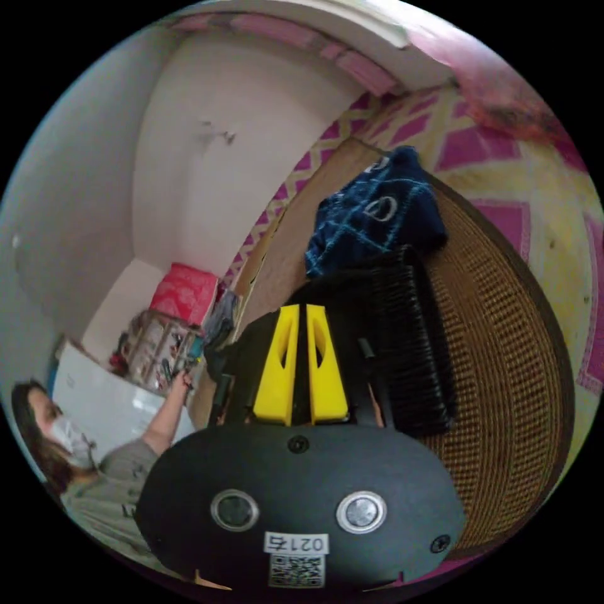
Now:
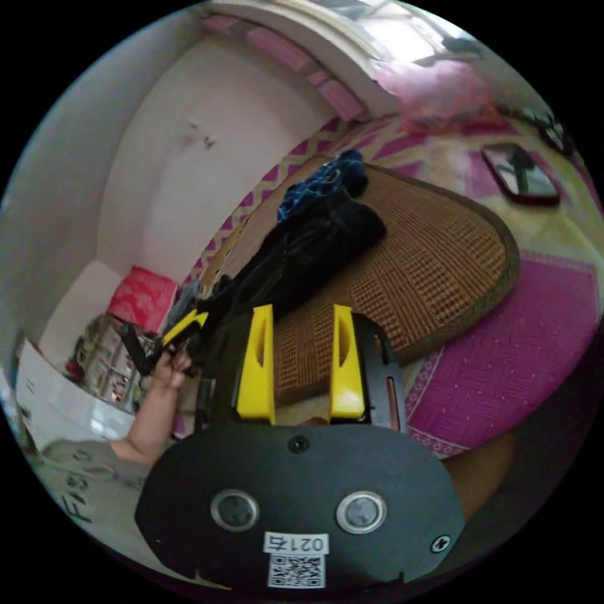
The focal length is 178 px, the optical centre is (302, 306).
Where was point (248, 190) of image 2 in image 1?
[280, 182]
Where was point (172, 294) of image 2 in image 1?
[213, 287]
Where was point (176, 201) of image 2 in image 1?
[207, 200]
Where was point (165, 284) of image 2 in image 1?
[207, 279]
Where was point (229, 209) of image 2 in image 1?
[262, 203]
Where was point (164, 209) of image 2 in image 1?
[196, 208]
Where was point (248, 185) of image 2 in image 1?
[279, 177]
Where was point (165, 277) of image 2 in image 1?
[206, 271]
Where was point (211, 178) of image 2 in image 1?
[239, 173]
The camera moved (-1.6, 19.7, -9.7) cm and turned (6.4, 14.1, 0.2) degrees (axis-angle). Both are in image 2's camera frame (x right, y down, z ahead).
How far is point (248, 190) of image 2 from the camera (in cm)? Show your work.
Match in image 1: (280, 182)
Lens distortion: too large to triangulate
Depth ≈ 173.1 cm
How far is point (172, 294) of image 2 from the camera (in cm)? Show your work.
Match in image 1: (213, 287)
Lens distortion: too large to triangulate
Depth ≈ 260.1 cm
